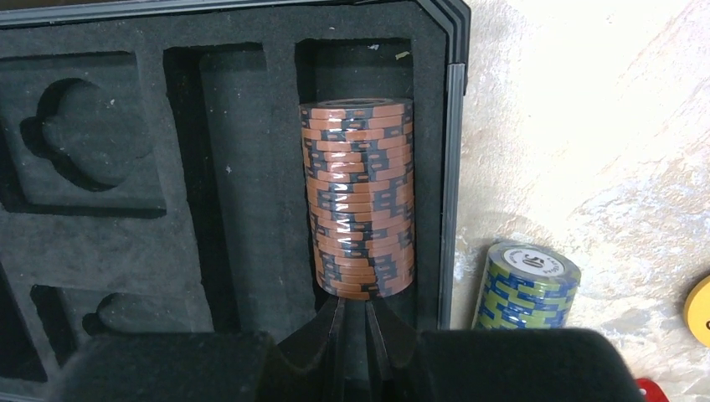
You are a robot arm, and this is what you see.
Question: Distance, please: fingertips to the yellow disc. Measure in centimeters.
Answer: Estimated at 16.6 cm.

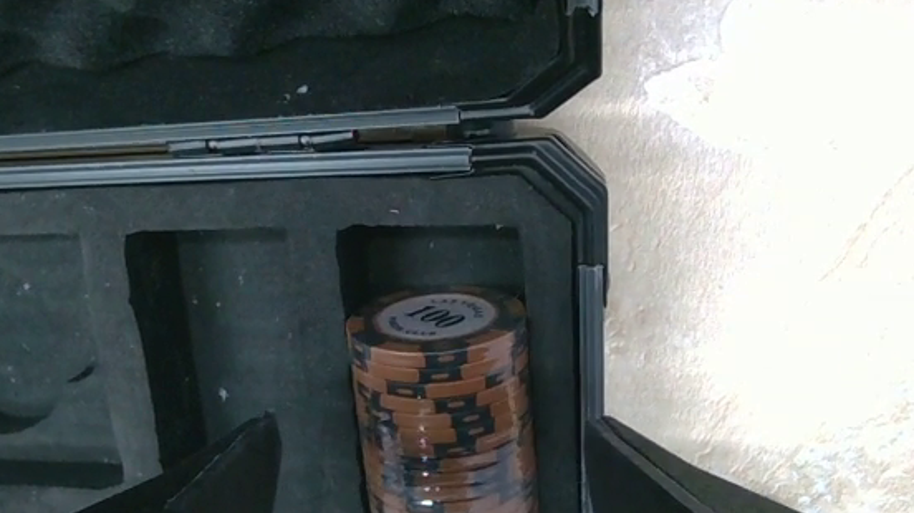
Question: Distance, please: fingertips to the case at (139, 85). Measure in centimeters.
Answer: Estimated at 9.7 cm.

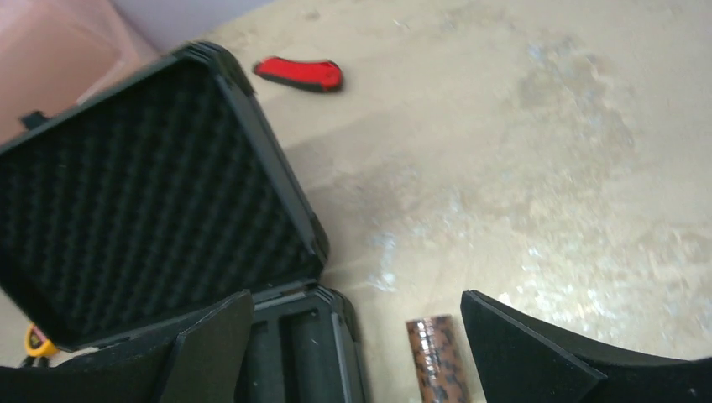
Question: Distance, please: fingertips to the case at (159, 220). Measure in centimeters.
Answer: Estimated at 27.3 cm.

